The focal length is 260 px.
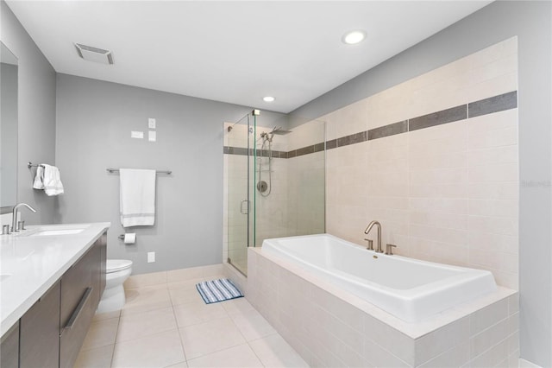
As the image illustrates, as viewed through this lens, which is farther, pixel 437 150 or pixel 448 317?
pixel 437 150

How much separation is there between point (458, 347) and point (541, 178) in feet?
3.47

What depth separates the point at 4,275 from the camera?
0.97 meters

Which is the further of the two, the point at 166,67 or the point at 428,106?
the point at 166,67

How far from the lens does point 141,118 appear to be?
9.96 feet

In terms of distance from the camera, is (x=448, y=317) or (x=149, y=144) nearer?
(x=448, y=317)

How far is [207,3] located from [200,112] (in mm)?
1794

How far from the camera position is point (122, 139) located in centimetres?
294

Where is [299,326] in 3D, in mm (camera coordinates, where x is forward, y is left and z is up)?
(1772, -164, -988)

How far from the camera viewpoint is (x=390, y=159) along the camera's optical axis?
2.31 metres

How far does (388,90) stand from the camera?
7.70ft

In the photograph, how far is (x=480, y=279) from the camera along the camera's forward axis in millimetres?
1485

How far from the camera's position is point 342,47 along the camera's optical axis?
2.17 m

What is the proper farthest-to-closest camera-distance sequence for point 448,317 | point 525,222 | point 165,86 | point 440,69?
point 165,86, point 440,69, point 525,222, point 448,317

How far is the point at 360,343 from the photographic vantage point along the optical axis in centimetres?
129

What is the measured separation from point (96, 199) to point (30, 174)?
79cm

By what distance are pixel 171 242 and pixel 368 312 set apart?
258 cm

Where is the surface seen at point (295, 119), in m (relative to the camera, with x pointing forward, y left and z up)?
(3.42, -0.26, 0.86)

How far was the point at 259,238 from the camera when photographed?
2.77 meters

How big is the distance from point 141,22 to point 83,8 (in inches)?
13.9

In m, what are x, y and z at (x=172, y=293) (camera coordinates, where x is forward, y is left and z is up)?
(2.85, 1.16, -1.21)

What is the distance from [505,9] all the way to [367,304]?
1994 mm

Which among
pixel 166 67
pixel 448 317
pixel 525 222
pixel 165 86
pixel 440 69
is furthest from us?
pixel 165 86
